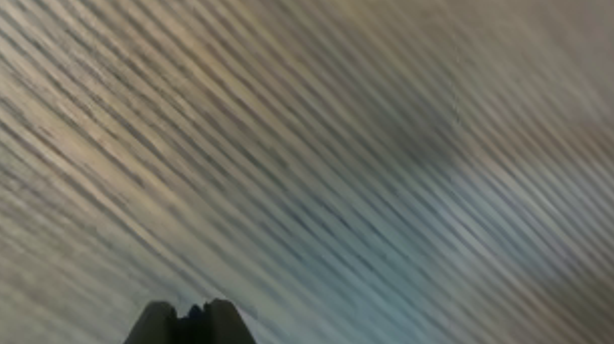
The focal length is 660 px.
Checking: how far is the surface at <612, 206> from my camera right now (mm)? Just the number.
154
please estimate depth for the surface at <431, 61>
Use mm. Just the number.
129
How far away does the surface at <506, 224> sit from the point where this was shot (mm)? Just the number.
148
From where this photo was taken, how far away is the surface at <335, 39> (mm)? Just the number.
122
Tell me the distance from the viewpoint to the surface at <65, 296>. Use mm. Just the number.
125
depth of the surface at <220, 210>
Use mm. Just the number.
128
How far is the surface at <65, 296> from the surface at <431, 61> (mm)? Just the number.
84
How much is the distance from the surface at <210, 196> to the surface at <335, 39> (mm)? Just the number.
38
